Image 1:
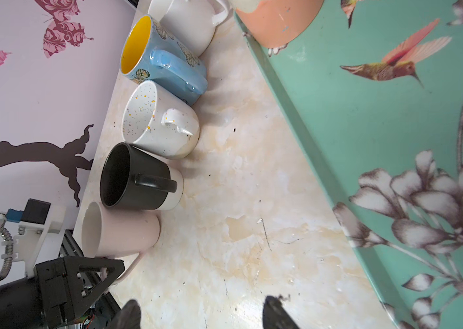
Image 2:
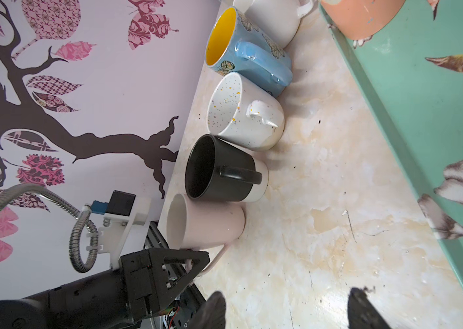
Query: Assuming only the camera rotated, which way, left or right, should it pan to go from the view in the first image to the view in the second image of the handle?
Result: left
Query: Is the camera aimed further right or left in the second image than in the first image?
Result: left
